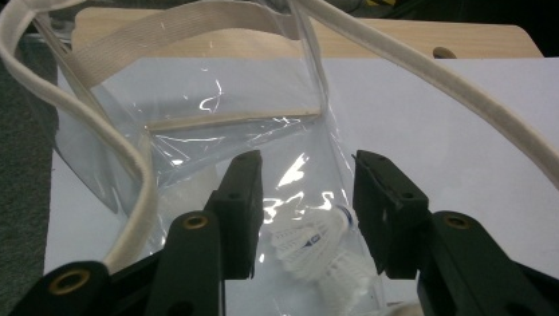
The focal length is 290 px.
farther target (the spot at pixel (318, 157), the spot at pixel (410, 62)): the spot at pixel (318, 157)
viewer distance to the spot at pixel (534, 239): 0.360 metres
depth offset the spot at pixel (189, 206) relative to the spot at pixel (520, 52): -0.279 metres
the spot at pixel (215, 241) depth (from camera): 0.063 metres
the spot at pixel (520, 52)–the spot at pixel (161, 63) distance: 0.650 metres
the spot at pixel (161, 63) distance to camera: 0.329 metres
